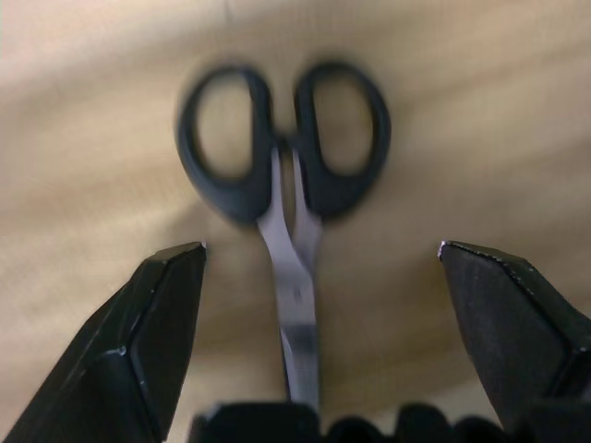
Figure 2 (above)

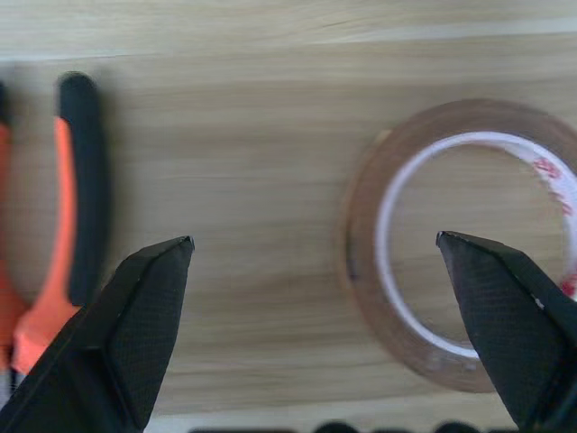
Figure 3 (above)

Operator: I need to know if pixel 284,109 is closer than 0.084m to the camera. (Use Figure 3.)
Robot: no
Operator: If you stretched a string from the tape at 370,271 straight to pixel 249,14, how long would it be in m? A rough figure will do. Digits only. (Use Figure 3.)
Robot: 0.12
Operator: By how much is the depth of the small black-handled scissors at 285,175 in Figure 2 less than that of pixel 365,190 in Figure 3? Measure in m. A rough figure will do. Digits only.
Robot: 0.03
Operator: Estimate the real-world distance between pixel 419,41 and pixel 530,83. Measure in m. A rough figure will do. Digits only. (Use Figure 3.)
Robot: 0.05
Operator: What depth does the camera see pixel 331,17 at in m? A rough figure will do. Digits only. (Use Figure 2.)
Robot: 0.12
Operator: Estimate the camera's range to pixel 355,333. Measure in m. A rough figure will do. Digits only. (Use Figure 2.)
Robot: 0.10
